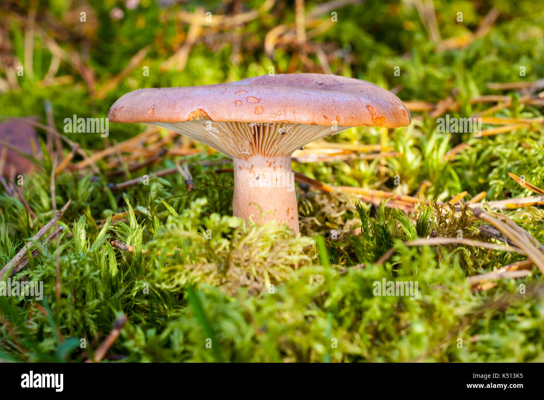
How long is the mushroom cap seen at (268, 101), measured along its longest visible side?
Roughly 0.072 m
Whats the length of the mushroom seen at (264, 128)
Roughly 0.079 m
